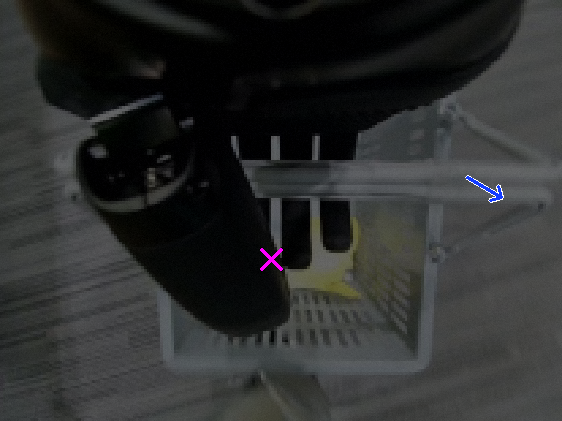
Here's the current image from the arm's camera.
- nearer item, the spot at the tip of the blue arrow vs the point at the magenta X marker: the point at the magenta X marker
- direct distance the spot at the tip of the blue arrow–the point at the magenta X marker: 14.6 centimeters
